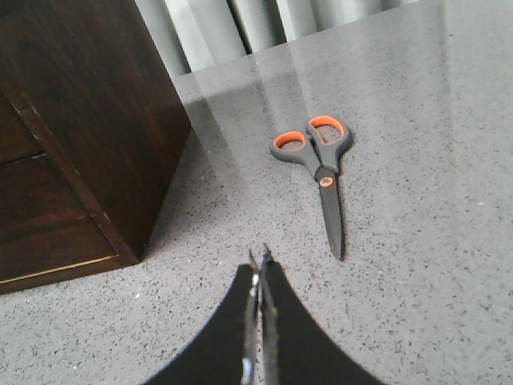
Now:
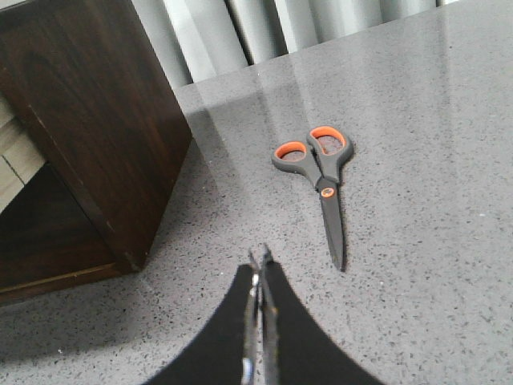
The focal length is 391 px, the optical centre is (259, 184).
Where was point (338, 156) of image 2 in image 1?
[337, 146]
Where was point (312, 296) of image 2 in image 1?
[310, 285]
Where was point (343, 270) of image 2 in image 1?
[342, 259]
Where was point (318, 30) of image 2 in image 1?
[317, 17]
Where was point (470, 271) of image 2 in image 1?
[468, 260]
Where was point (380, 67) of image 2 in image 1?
[379, 56]
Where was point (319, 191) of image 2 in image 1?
[318, 180]
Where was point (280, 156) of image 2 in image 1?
[279, 146]
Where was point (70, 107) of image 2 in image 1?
[66, 96]
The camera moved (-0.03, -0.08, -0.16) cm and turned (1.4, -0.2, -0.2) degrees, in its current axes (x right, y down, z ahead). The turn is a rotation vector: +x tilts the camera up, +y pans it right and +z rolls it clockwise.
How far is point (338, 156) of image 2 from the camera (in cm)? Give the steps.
In image 1: (337, 146)
Lens distortion: small
With the camera's turn undone = (337, 146) rotated by (-1.4, 0.2, 0.2) degrees = (338, 156)
Shift in x = 338 - 338 = 0 px, too small to triangulate
Depth ≈ 36.2 cm
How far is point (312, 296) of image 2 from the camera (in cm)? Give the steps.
In image 1: (310, 285)
Lens distortion: small
With the camera's turn undone = (310, 285) rotated by (-1.4, 0.2, 0.2) degrees = (311, 295)
Shift in x = 311 - 312 = -1 px, too small to triangulate
Depth ≈ 25.6 cm
